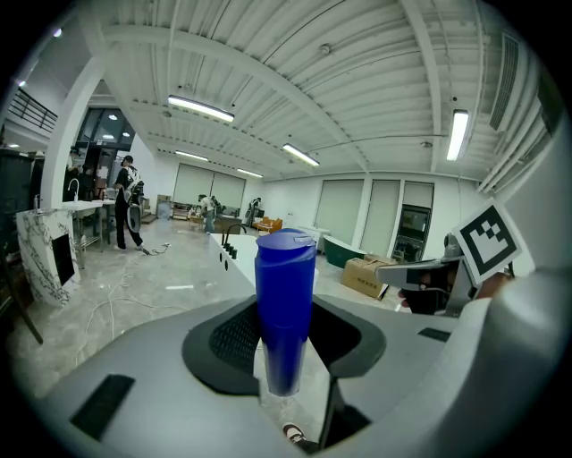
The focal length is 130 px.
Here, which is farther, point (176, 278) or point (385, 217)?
point (385, 217)

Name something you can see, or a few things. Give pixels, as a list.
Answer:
- blue bottle (284, 305)

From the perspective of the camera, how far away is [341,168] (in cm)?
375.1

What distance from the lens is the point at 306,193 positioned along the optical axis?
16.806 feet

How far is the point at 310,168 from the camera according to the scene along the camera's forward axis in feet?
14.48

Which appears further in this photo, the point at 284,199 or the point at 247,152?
the point at 284,199

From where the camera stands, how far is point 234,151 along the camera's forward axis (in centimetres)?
415.8

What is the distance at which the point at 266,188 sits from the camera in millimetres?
6658

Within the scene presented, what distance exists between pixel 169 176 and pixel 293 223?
220.42 inches

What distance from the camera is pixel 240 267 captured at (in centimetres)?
100.7

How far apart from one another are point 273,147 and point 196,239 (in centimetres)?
325.8

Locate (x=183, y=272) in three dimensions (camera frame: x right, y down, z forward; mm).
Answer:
(-1408, 575, 1598)

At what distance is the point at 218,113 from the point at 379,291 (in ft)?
13.07

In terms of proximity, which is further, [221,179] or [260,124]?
[221,179]

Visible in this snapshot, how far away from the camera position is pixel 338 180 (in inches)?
164.77

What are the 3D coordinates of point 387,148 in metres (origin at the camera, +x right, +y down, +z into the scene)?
(2.211, -1.787, 2.188)

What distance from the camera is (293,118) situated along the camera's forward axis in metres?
2.14

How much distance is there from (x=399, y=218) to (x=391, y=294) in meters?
1.89
